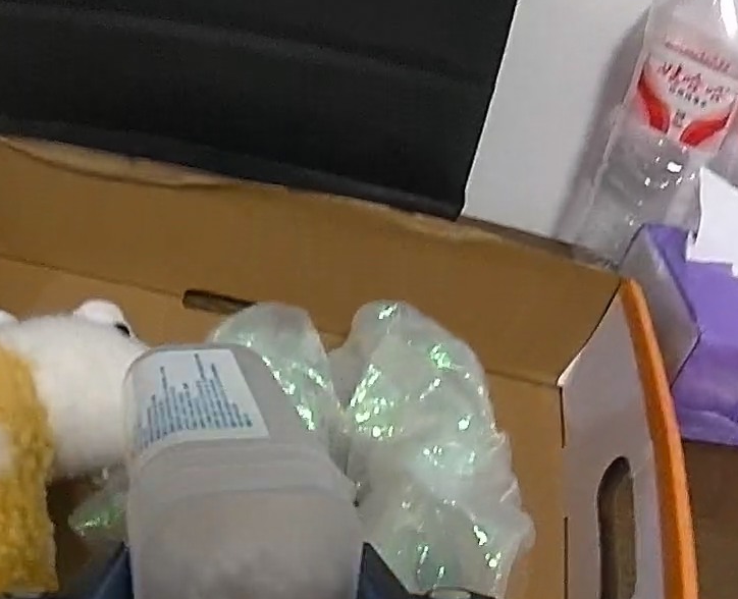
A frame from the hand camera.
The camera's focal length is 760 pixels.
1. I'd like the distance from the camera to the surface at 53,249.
Roughly 34.8 cm.
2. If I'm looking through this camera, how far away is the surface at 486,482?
Roughly 21.8 cm.
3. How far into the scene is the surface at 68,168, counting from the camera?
Roughly 31.9 cm.
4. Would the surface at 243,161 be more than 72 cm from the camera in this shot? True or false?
False.
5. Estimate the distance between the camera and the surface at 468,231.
Roughly 31.8 cm.
